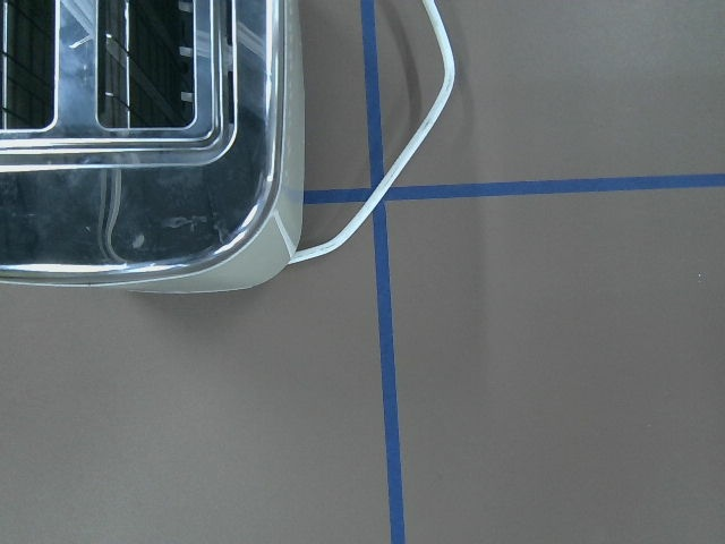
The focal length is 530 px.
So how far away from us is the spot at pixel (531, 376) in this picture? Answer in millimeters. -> About 387 mm.
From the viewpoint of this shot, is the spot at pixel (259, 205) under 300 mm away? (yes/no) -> Yes.
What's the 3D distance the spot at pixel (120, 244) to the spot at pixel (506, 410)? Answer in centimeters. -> About 29.3 cm.
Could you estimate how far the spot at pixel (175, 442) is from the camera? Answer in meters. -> About 0.371 m.
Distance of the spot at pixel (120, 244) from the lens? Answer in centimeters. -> About 19.8 cm.
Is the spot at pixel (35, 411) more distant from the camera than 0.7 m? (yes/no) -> No.
